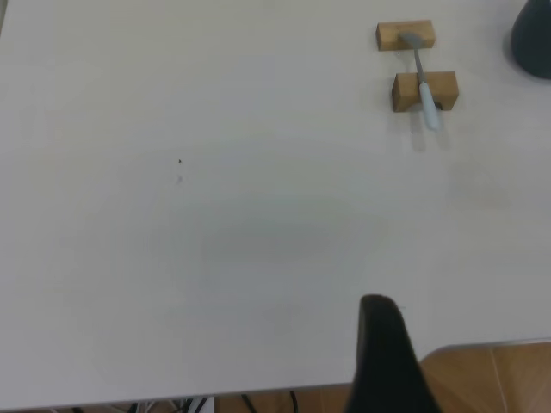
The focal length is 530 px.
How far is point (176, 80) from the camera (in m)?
0.597
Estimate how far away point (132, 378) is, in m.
0.456
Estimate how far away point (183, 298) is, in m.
0.484
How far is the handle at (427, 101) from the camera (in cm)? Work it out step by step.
Actual size: about 5.1 cm
Opposite edges: (423, 82), (435, 130)
Size in pixels = sqrt((435 - 423)^2 + (130 - 82)^2) = 49 px
Distance from the camera = focal length * actual size / size in pixels = 530 * 5.1 / 49 = 55.2 cm
